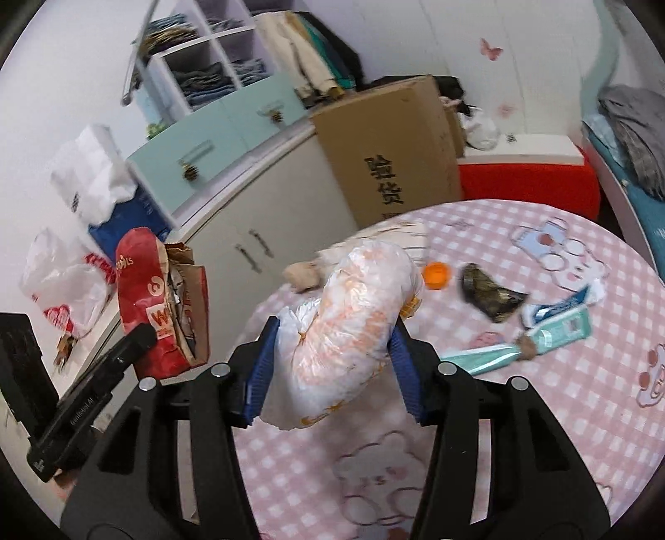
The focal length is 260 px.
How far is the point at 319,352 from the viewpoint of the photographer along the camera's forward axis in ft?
0.33

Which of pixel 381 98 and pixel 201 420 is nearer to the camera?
pixel 201 420

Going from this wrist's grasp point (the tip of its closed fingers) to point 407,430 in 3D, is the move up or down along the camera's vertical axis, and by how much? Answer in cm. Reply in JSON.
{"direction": "down", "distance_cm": 10.3}

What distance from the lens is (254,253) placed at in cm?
81.3

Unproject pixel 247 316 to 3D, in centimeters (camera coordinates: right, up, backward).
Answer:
(-28.8, -19.9, -80.2)

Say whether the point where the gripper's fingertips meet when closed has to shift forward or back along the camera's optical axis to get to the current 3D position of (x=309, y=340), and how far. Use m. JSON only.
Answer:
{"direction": "back", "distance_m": 0.026}

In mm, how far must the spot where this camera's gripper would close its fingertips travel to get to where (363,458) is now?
133

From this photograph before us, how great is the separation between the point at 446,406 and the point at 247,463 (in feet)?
0.77

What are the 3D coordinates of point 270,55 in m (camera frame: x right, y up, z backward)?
(-0.279, 0.886, -0.847)

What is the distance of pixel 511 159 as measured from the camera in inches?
36.52

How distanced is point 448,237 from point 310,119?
2.674 feet

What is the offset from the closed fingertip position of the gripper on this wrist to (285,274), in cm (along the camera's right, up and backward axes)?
(-6.6, 1.2, -21.5)

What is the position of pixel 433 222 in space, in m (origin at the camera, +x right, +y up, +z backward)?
(0.138, 0.047, -0.335)

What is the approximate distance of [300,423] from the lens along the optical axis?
0.335 ft

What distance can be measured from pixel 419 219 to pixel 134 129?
3.770ft

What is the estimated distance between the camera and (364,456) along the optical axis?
0.16 metres

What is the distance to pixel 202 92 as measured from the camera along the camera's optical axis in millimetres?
674

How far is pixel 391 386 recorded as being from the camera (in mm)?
201

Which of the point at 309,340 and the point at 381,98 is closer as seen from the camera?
the point at 309,340

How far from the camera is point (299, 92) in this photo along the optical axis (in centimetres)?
96.3

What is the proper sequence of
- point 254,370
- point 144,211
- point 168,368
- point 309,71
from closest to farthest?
point 254,370 < point 168,368 < point 144,211 < point 309,71

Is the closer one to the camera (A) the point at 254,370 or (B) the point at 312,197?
(A) the point at 254,370

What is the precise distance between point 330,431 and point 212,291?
0.63 meters

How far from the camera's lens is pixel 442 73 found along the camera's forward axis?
1030mm

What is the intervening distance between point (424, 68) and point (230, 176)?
3.786 feet

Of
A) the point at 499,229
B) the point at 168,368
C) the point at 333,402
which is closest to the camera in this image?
the point at 333,402

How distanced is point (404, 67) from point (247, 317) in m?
1.44
